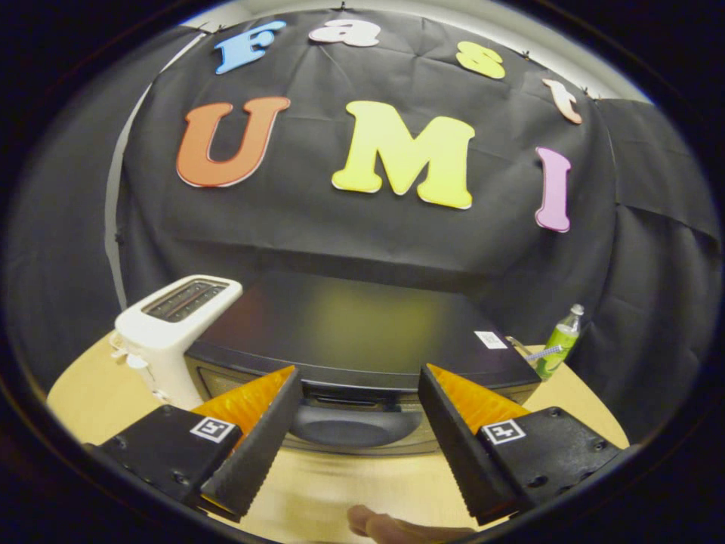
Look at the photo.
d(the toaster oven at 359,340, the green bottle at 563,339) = 42.3 centimeters
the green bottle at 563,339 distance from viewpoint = 34.4 centimeters
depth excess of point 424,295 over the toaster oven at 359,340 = 12.8 centimeters
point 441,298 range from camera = 34.4 centimeters
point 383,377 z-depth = 16.7 centimeters
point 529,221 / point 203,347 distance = 74.1 centimeters
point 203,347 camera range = 16.1 centimeters
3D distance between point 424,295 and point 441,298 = 2.7 centimeters
